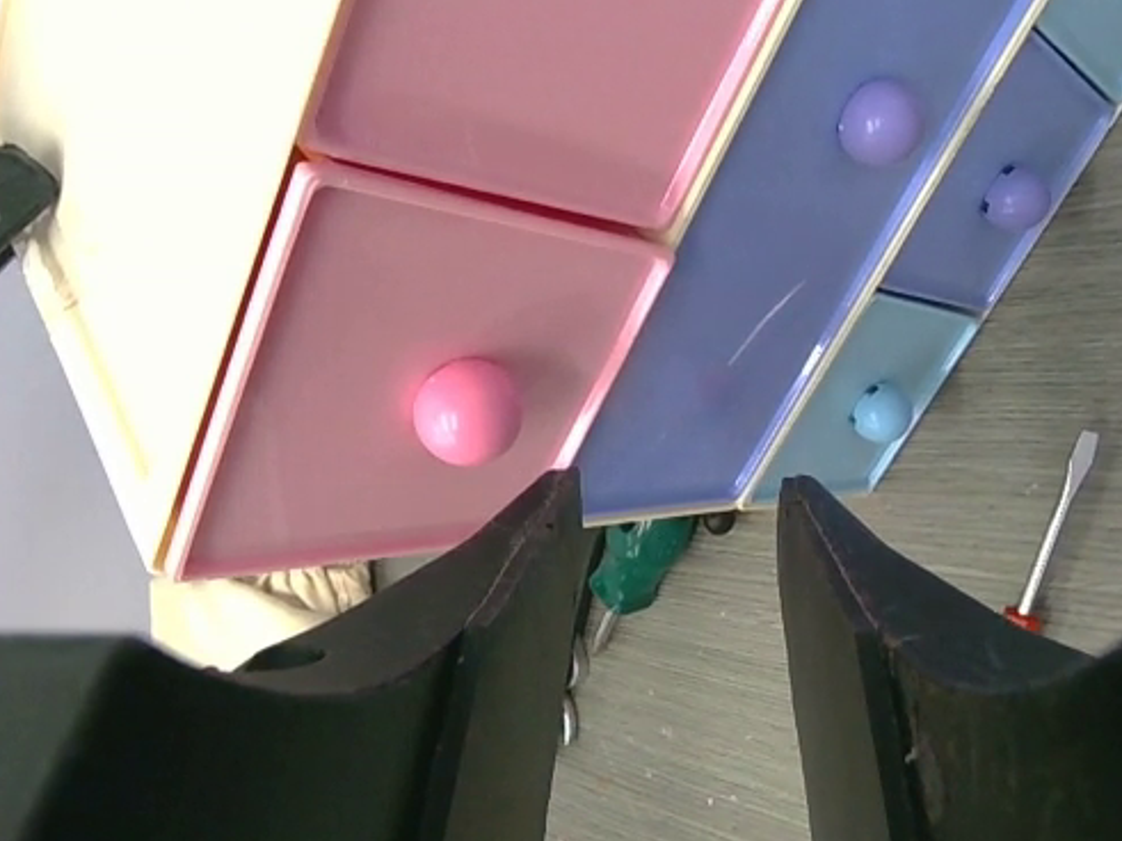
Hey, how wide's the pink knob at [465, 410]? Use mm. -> 18
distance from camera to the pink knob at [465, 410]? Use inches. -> 6.2
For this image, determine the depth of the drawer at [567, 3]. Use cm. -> 13.7
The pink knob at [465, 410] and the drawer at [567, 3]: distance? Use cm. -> 6.9
